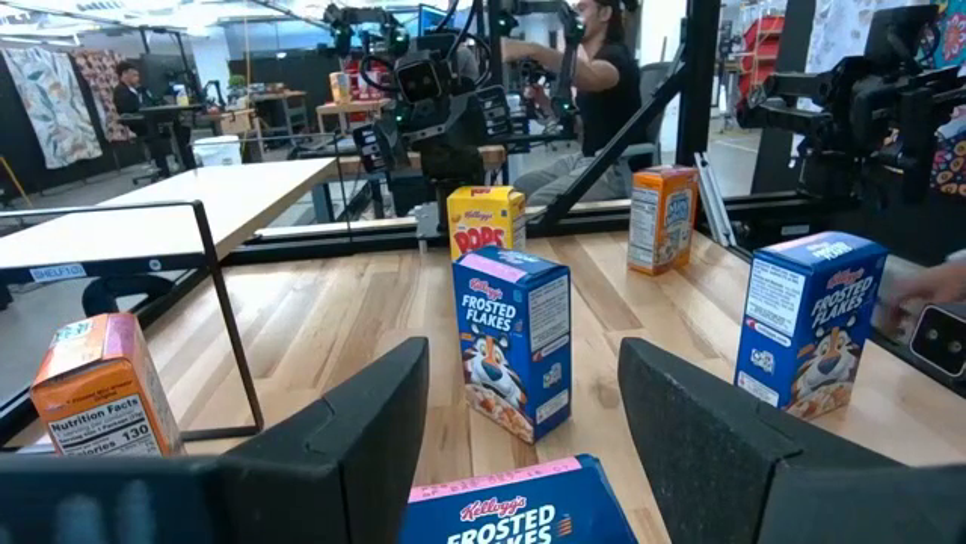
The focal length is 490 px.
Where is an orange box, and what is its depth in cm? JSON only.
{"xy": [666, 183], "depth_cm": 55.3}
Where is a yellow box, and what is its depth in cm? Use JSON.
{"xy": [485, 209], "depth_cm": 46.6}
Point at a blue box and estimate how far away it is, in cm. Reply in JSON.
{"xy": [545, 503], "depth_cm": 13.7}
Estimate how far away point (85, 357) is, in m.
0.24
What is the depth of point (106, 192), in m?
3.85
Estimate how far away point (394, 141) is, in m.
0.55
